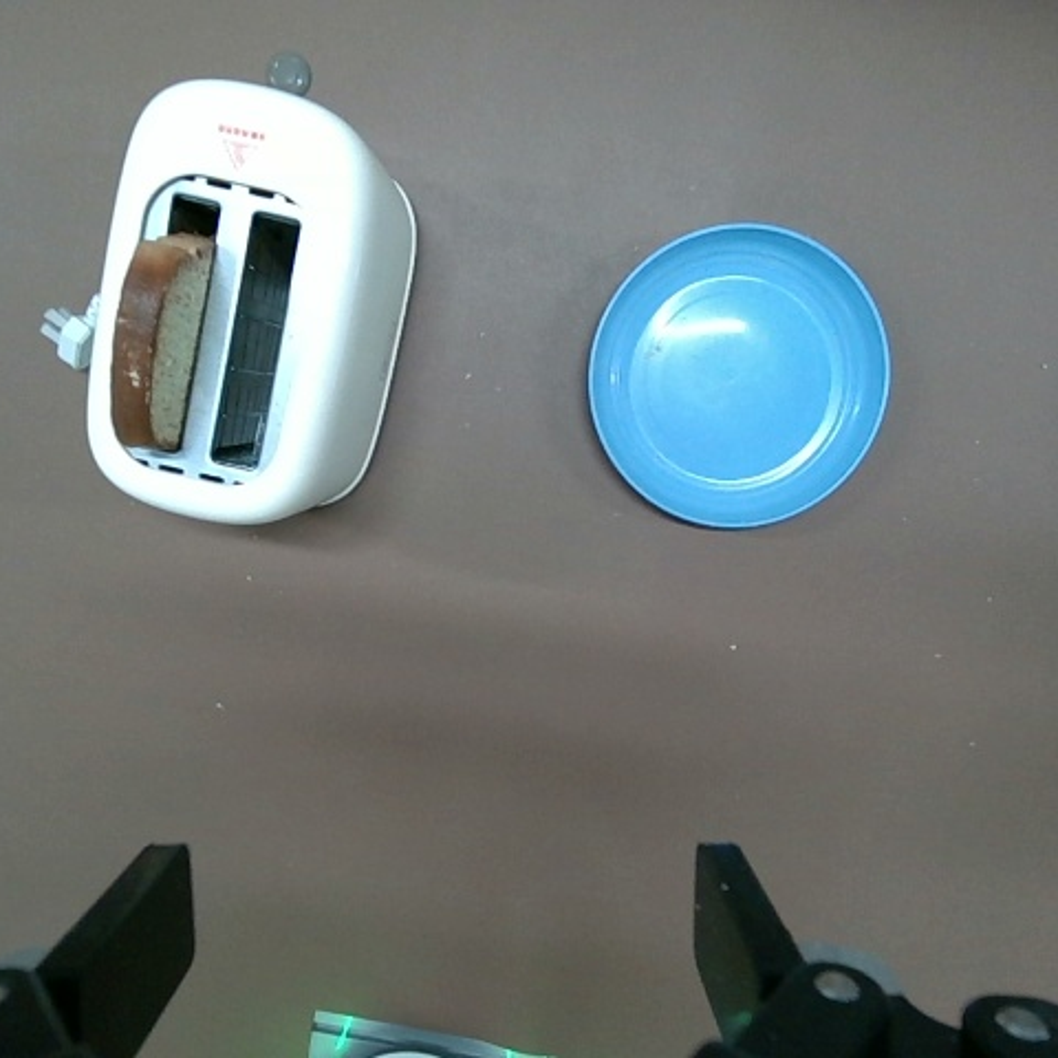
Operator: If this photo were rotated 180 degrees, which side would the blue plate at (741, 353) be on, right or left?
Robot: left
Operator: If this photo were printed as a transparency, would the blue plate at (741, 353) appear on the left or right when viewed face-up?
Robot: right
